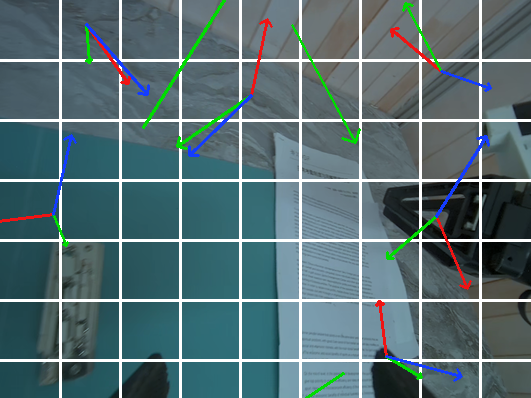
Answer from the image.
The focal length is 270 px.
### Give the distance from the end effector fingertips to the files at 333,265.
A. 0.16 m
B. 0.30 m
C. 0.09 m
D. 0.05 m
B

